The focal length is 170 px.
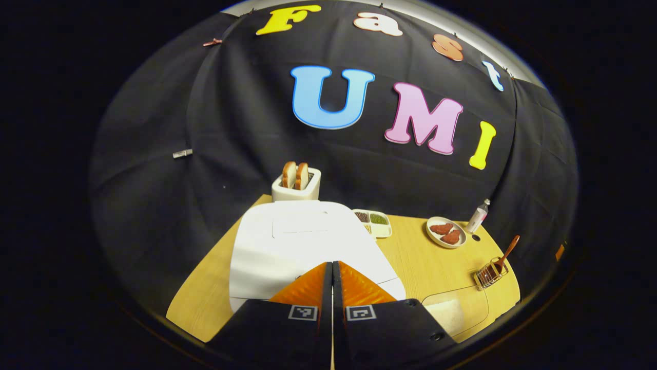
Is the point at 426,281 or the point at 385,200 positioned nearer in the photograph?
the point at 426,281

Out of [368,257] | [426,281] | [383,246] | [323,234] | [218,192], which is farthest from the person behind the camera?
[218,192]

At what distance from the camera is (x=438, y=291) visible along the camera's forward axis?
12.46 inches

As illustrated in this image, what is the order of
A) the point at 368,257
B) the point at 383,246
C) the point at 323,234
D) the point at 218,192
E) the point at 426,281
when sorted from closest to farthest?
1. the point at 368,257
2. the point at 323,234
3. the point at 426,281
4. the point at 383,246
5. the point at 218,192

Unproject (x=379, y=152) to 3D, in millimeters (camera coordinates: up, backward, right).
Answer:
(170, -630, 200)

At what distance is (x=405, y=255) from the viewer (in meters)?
0.465

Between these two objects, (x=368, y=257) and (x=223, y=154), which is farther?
(x=223, y=154)

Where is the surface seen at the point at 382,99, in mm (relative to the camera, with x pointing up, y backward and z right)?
(399, -527, 204)

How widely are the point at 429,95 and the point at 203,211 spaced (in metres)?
1.257

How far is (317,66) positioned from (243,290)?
761mm

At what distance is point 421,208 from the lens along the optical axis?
729 millimetres

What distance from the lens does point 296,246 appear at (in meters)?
0.240

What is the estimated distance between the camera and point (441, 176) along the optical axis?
649mm

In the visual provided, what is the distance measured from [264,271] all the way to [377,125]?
0.633m

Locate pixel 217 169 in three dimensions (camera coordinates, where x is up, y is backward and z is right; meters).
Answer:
(0.108, -0.646, -0.536)

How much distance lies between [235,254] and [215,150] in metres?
0.637

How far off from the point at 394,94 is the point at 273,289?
743 millimetres

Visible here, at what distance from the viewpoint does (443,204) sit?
706 millimetres

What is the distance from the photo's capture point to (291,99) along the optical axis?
1.784 ft

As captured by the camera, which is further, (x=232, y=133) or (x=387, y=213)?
(x=387, y=213)

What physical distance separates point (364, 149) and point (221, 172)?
659 mm

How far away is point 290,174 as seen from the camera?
1.718 ft

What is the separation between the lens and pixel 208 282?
0.878 ft
